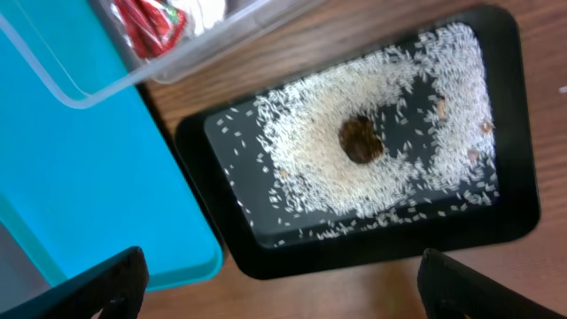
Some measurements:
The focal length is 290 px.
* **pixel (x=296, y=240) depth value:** 32 centimeters
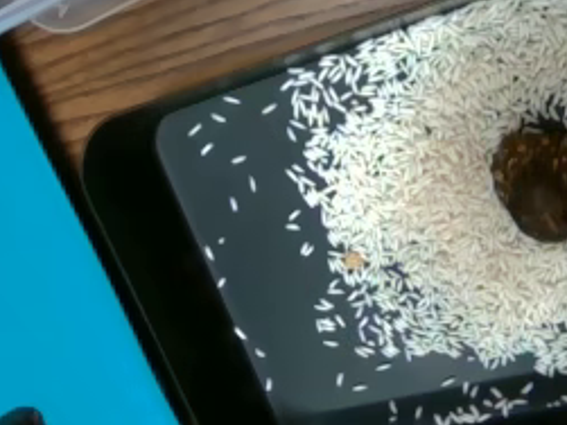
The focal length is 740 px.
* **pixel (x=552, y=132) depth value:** 26 centimeters
